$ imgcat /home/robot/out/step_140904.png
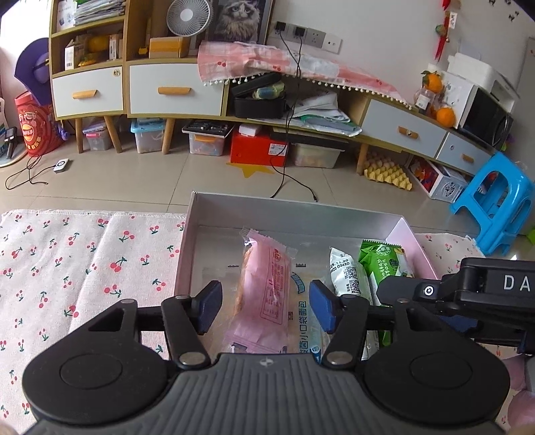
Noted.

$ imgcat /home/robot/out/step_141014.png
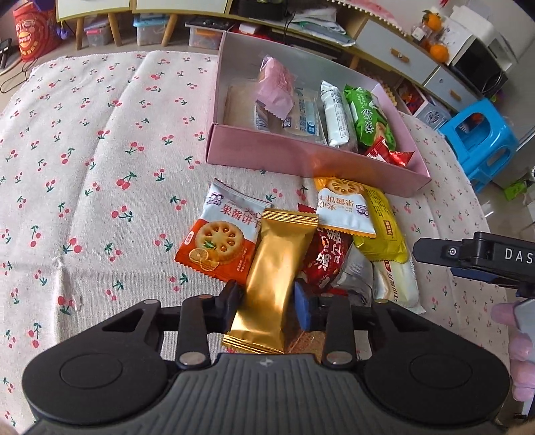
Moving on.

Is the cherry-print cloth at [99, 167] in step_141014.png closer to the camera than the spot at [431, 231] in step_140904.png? yes
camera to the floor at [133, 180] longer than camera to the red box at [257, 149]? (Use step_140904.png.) no
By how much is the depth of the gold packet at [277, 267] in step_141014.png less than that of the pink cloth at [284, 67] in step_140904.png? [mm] 586 millimeters
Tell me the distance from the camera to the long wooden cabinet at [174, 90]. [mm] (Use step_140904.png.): roughly 734 millimeters
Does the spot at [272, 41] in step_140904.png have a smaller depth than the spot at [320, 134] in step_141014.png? no
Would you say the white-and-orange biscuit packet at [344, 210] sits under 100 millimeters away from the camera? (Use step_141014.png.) no
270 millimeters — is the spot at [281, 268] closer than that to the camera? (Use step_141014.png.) yes
